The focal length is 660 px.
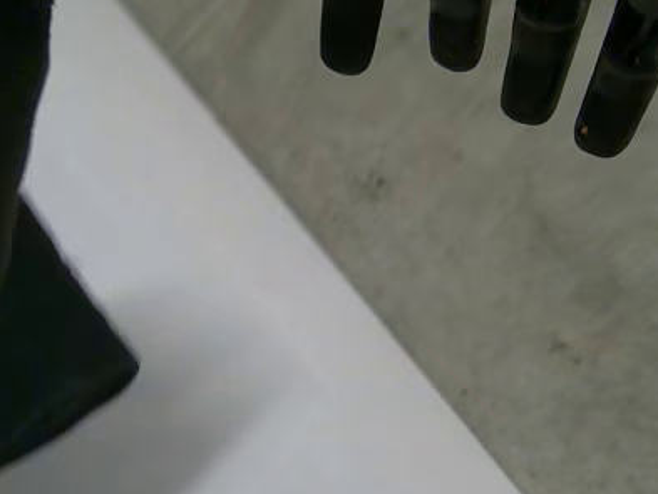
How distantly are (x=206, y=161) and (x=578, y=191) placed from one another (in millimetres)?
290

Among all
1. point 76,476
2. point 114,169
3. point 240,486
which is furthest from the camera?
point 114,169

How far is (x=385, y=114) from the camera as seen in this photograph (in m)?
0.555

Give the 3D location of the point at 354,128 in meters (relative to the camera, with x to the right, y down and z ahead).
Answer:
(0.021, -0.099, 0.565)

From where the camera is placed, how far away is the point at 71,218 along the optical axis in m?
0.332

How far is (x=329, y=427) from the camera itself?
1.272 feet

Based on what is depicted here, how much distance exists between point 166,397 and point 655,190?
0.397 meters

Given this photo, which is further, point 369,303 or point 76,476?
point 369,303

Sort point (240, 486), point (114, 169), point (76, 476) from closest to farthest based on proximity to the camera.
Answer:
point (76, 476) < point (240, 486) < point (114, 169)

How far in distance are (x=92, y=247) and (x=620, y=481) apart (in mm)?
467

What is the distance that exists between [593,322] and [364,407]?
0.707 ft

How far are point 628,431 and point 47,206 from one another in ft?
1.549

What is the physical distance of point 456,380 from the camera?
0.573 meters

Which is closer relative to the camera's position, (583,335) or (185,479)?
(185,479)

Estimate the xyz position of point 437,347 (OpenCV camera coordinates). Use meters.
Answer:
(0.095, 0.088, 0.573)

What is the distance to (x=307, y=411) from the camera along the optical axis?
38.1 centimetres

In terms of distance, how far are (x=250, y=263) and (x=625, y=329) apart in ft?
0.997

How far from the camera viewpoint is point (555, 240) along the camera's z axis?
0.530 metres

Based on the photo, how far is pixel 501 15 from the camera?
51.5 cm

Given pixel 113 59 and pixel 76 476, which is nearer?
pixel 76 476

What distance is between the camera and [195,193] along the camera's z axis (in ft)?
1.514

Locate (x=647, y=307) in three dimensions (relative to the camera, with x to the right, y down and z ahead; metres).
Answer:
(0.251, 0.048, 0.516)

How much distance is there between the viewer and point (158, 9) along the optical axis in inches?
23.68
